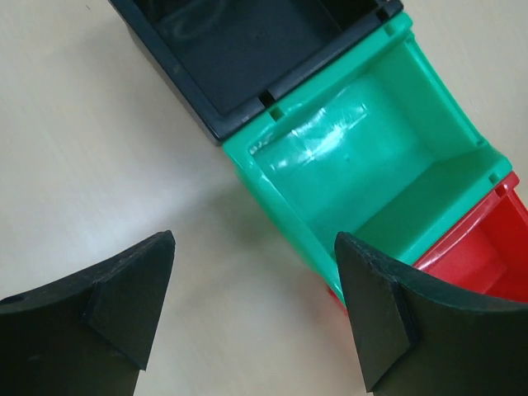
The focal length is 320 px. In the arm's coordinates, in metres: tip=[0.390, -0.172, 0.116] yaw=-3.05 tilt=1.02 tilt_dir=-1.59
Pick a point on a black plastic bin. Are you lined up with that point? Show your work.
Black plastic bin: pixel (233, 55)
Where the gripper would land if lowered vertically: (236, 239)
Error right in the picture ~ -0.003 m
Error up in the picture ~ 0.142 m
Picture right, in the arm's axes = (cos(yaw), sin(yaw)) = (cos(-3.05), sin(-3.05)) = (-0.996, -0.091)
Picture up, in the arm's axes = (-sin(yaw), cos(yaw)) = (0.091, -0.996)
Move = error right * picture right + error up * picture up = -0.003 * (-0.996, -0.091) + 0.142 * (0.091, -0.996) = (0.016, -0.141) m
Target = tip + move = (0.390, -0.172) + (0.016, -0.141) = (0.406, -0.313) m
Length of the move = sqrt(0.016**2 + (-0.141)**2) = 0.142 m
Lined up (within 0.02 m)? 0.142 >= 0.02, so no
